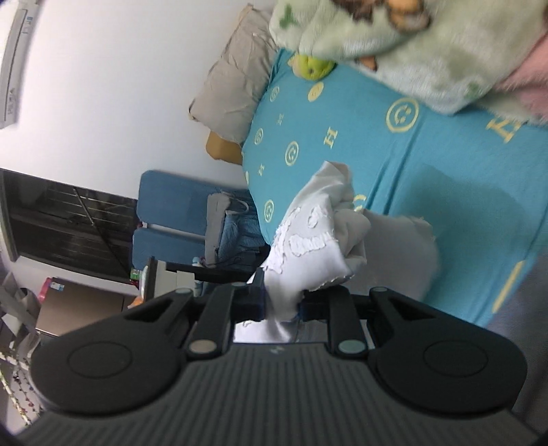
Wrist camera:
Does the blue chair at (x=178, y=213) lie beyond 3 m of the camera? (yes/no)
No.
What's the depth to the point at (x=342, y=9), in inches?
9.6 in.
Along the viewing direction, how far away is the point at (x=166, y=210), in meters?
1.496 m.
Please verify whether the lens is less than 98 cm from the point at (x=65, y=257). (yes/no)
No.
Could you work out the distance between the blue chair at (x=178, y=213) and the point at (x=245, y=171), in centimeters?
62.2 cm.
